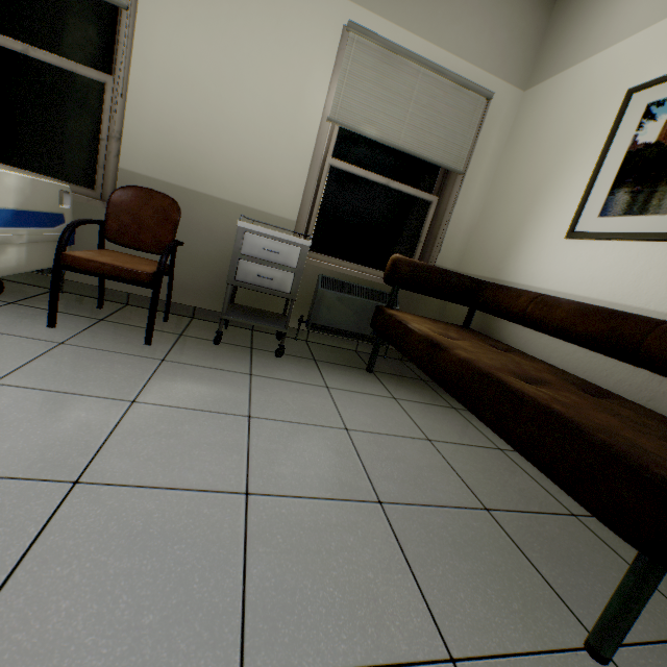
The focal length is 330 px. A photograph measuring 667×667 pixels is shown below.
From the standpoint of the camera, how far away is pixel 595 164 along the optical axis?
210 centimetres

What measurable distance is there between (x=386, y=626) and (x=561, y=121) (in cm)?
321

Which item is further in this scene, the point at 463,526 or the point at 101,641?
the point at 463,526

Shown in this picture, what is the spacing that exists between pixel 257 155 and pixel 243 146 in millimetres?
122

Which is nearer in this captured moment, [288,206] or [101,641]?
[101,641]

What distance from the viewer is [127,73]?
7.47ft

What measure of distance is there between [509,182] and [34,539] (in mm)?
3511

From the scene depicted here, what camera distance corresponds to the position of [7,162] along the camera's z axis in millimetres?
2385

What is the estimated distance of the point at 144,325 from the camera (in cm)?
236

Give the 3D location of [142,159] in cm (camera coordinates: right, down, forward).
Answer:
(-141, -128, 245)

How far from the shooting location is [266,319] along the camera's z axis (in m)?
2.52

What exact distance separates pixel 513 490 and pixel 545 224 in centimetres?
186

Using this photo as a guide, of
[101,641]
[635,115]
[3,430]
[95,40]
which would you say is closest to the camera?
[101,641]

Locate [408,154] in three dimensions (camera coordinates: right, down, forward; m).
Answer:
(0.68, -1.62, 3.02)

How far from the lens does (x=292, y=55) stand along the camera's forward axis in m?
2.47

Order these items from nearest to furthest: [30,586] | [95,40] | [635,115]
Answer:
[30,586] → [635,115] → [95,40]

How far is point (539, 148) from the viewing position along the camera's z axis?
2609 mm

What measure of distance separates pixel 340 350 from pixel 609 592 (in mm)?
2289

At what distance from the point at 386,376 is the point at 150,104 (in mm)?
2662

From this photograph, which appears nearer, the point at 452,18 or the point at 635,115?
the point at 635,115

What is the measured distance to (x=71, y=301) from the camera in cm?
242

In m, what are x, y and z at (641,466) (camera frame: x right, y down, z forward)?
(0.77, 0.33, 0.84)

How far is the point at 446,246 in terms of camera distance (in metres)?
3.17
